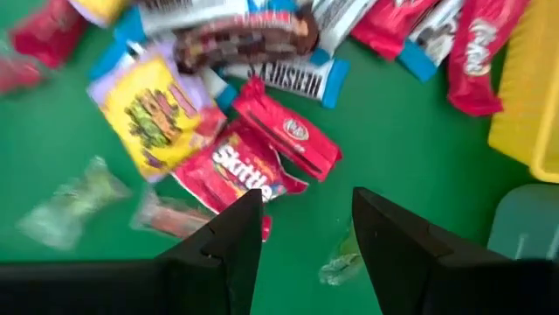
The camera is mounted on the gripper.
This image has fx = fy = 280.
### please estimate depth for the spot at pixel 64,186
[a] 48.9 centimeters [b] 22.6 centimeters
[b]

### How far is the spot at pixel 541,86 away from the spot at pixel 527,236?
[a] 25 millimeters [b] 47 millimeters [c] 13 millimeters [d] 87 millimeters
[d]

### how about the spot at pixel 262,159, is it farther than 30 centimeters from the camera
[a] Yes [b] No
[b]

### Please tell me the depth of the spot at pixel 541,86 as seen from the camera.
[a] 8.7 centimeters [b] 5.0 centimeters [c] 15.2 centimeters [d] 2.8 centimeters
[c]

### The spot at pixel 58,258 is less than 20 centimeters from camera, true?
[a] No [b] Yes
[a]

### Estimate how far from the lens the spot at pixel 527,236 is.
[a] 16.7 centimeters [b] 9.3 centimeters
[a]

